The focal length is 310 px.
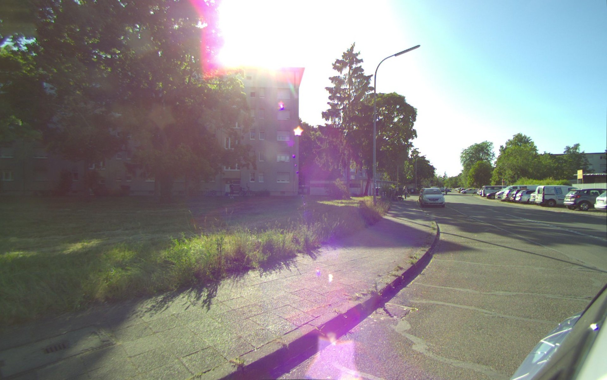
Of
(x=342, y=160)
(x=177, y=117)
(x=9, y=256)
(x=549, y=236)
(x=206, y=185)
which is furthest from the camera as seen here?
(x=206, y=185)

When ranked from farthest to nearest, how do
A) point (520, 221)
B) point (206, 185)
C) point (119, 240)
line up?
point (206, 185) → point (520, 221) → point (119, 240)

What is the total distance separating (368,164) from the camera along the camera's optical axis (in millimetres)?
33784

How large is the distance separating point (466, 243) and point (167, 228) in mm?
8492

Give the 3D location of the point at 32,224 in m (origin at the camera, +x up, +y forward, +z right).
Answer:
(-1.20, 10.39, -8.85)

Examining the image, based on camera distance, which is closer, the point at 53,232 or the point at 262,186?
the point at 53,232

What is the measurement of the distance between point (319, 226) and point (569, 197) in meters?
24.2

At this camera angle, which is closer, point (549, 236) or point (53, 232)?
point (53, 232)

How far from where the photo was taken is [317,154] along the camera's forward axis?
114 feet

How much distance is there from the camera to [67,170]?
126ft

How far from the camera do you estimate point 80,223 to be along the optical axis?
10.8m

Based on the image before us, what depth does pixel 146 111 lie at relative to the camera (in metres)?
19.7

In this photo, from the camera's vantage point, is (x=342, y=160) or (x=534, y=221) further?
(x=342, y=160)

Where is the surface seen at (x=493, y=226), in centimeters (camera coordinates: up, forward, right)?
(-150, 1238, 764)

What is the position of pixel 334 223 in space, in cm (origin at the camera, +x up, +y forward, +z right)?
(-104, 906, 102)

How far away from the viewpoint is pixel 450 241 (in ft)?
30.3

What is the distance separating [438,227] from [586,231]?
471cm

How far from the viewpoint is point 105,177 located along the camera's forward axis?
127 ft

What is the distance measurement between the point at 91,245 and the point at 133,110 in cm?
1916

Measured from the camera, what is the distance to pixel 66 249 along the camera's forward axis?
6130 mm

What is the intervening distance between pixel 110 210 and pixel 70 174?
26117 millimetres

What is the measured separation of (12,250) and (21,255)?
34.0 inches

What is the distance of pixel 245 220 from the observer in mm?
11786
